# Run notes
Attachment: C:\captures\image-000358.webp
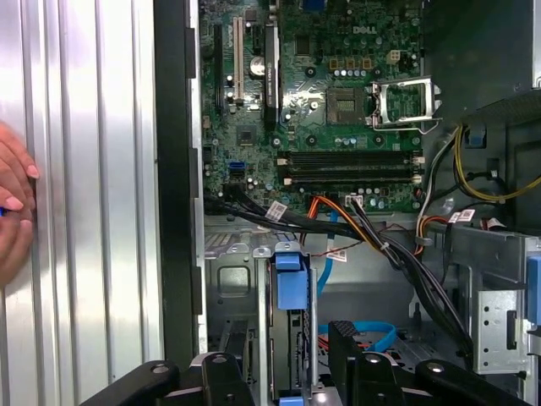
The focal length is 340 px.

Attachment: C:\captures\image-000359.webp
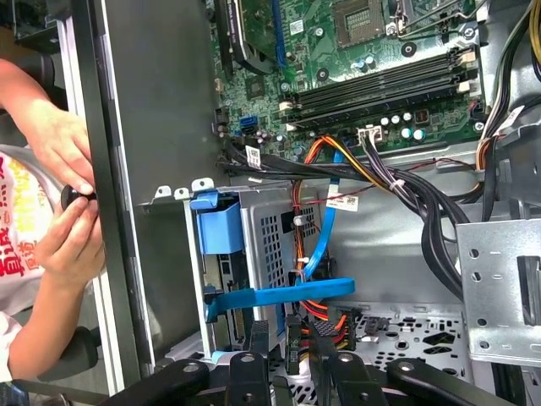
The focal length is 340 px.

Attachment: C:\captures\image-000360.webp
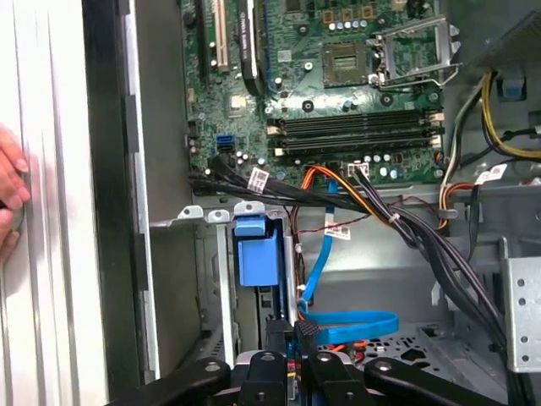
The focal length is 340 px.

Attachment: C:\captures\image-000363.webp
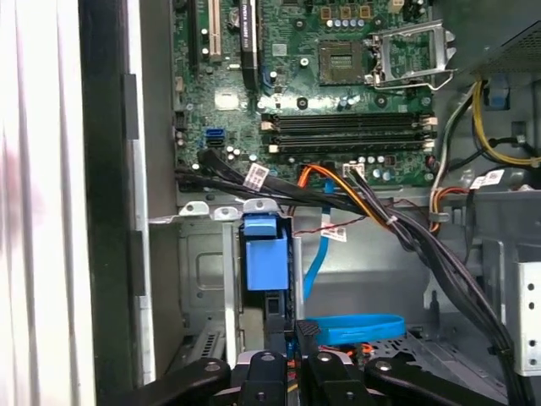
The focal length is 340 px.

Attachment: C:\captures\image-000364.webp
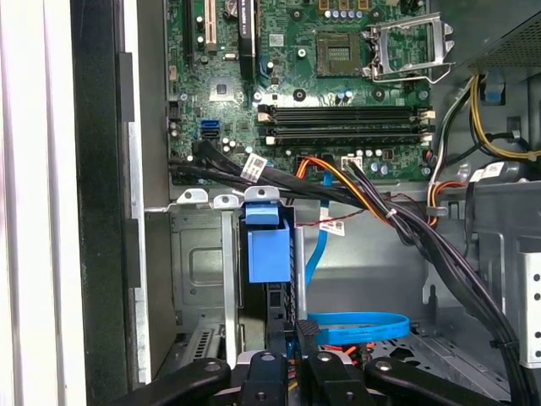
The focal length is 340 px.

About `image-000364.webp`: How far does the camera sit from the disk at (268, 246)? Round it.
about 17 centimetres
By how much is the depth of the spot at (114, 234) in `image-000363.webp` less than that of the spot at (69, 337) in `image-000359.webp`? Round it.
44 centimetres
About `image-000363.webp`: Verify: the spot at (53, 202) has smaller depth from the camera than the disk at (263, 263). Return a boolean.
false
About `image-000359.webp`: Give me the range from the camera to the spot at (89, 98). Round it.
about 23 centimetres
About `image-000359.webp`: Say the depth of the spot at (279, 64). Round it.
about 32 centimetres
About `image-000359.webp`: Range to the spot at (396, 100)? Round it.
about 26 centimetres
